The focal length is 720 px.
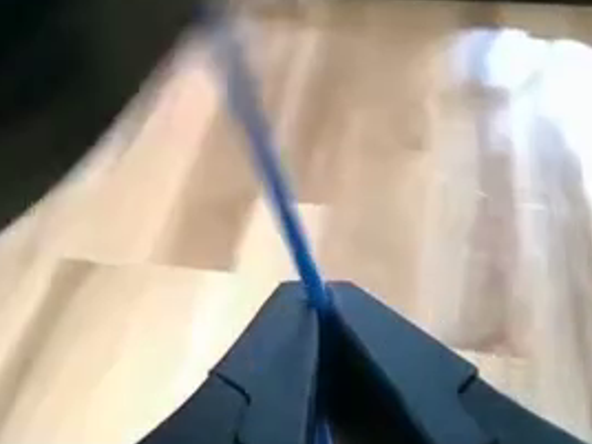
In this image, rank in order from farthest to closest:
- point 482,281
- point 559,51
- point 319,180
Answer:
point 559,51 > point 319,180 > point 482,281

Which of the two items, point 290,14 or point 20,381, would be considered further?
point 290,14

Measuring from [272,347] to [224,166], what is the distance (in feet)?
0.988

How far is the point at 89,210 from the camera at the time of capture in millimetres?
355

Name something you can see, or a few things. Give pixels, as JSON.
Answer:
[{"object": "cord", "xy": [292, 224]}]

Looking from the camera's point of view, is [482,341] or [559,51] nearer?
[482,341]

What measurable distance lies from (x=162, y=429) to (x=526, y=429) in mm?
32

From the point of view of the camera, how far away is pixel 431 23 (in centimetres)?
46.6

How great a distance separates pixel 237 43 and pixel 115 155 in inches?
4.86

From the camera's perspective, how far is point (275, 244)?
33.7 cm

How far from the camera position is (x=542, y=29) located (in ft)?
1.497

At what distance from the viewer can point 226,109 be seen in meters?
0.409

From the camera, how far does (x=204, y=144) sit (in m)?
0.387

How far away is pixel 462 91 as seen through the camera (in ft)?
1.358

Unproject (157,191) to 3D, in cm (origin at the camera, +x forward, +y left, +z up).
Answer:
(36.3, 7.1, 1.6)

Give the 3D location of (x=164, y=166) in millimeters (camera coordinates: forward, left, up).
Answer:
(377, 71, 30)

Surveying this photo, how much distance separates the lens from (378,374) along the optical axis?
7.4cm

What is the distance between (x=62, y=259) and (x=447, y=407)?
294 millimetres
